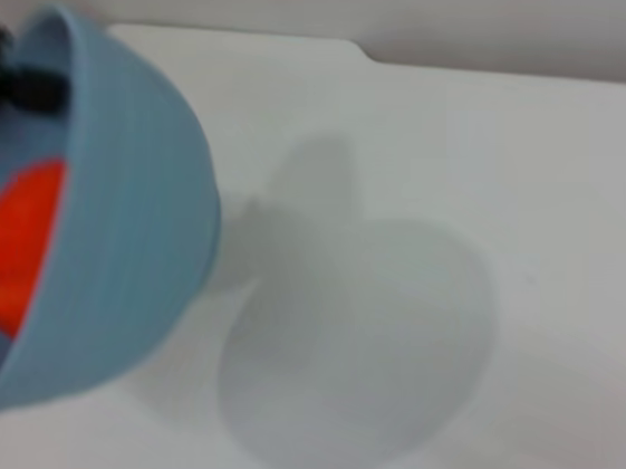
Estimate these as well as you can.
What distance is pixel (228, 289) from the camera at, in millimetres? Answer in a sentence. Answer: The depth of pixel (228, 289) is 409 mm.
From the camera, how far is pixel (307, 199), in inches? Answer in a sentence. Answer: The estimated depth of pixel (307, 199) from the camera is 17 in.
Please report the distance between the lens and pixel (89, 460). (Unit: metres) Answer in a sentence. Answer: From where the picture was taken, pixel (89, 460) is about 0.37 m away.
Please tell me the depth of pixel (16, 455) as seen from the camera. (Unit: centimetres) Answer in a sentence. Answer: Pixel (16, 455) appears at a camera distance of 39 cm.
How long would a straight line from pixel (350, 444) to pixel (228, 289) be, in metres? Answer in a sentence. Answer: Pixel (350, 444) and pixel (228, 289) are 0.14 m apart.
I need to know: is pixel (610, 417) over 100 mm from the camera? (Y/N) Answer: Y
